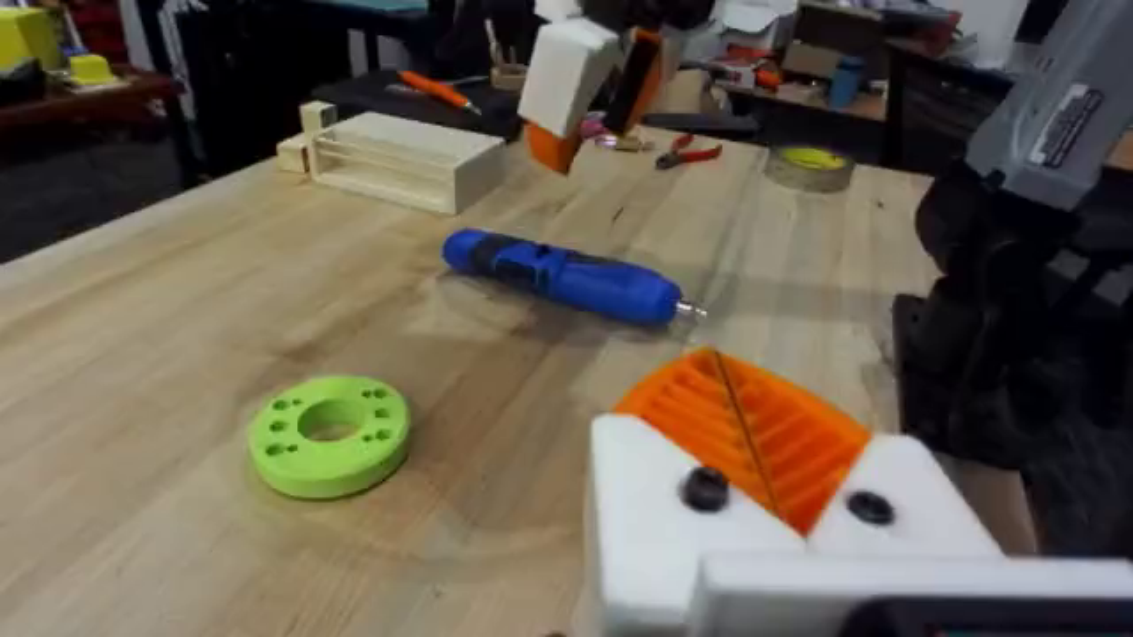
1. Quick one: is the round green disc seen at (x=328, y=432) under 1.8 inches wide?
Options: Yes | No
No
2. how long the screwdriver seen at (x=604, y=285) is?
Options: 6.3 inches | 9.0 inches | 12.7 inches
9.0 inches
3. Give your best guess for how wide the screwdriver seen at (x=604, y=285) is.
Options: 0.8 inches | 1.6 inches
1.6 inches
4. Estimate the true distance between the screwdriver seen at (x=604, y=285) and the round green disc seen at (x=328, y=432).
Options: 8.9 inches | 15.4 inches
8.9 inches
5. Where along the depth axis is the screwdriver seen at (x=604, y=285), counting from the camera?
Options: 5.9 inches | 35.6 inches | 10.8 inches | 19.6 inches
19.6 inches
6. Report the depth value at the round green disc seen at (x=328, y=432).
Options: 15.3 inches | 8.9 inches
15.3 inches
